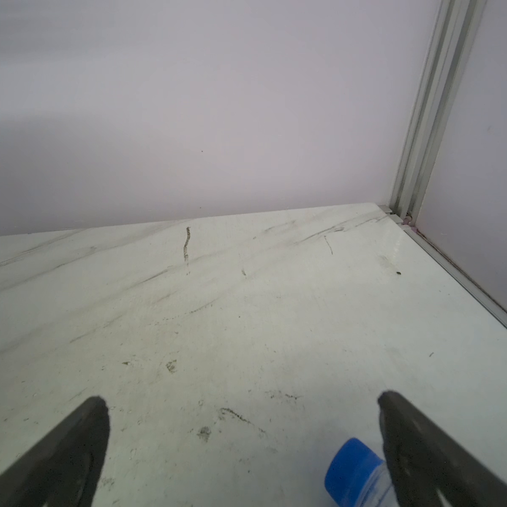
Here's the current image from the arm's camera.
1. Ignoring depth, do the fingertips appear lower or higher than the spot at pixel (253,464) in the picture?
The fingertips are higher in the picture.
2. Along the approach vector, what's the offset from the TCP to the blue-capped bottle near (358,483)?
13 mm.
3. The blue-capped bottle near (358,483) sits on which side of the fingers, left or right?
That's right.
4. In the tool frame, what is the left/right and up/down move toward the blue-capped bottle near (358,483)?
It's 59 mm right and 72 mm down in the gripper's frame.
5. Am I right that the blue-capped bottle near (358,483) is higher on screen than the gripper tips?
No.
